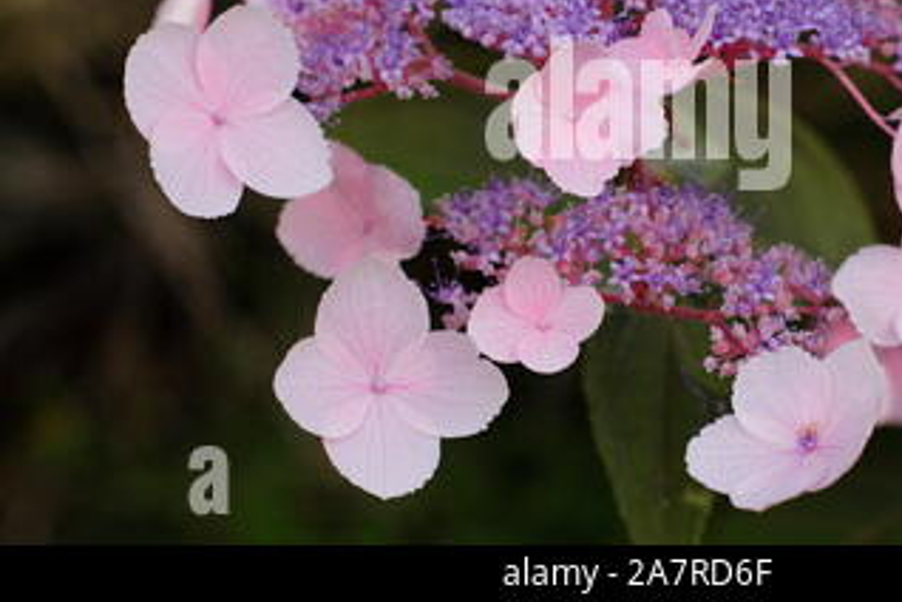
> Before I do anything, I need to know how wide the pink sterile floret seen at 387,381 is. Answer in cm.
Roughly 2.9 cm
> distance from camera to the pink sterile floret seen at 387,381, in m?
Roughly 0.363 m
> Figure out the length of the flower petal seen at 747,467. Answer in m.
Roughly 0.018 m
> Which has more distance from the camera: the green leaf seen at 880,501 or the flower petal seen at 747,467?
The green leaf
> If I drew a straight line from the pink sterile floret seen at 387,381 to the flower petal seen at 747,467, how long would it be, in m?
Roughly 0.052 m
